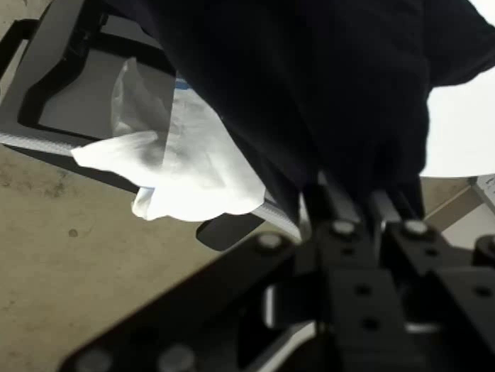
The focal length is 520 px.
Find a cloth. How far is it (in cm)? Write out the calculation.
Location: (175, 154)
Edges: (112, 104), (233, 214)
Apparent span = sqrt((233 - 112)^2 + (214 - 104)^2) = 164 px
Actual span: about 17.3 cm
Distance = focal length * actual span / apparent span = 520 * 17.3 / 164 = 54.9 cm
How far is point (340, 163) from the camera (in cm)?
16.0
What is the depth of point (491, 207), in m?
1.81
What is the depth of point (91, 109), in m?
0.62
